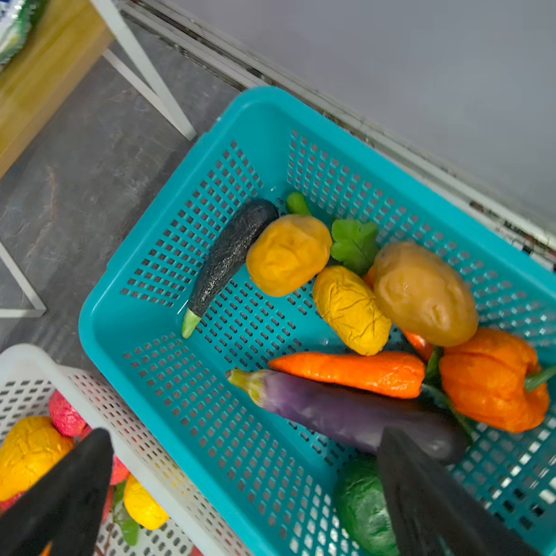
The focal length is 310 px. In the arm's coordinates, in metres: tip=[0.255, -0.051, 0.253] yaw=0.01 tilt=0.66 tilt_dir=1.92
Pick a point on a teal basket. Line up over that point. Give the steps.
Teal basket: pixel (132, 337)
Spot straight below the gripper: (298, 357)
Error right in the image ~ -0.151 m
Error up in the image ~ 0.021 m
Image right, in the arm's axes = (cos(yaw), sin(yaw)) = (cos(0.01), sin(0.01)) = (1.000, 0.010)
Image up, in the arm's axes = (-sin(yaw), cos(yaw)) = (-0.010, 1.000)
Move = error right * image right + error up * image up = -0.151 * (1.000, 0.010) + 0.021 * (-0.010, 1.000) = (-0.151, 0.019) m
Goal = tip + move = (0.255, -0.051) + (-0.151, 0.019) = (0.104, -0.032) m
Length of the move = sqrt((-0.151)**2 + 0.019**2) = 0.152 m
Already lined up (within 0.02 m)? 0.152 >= 0.02, so no
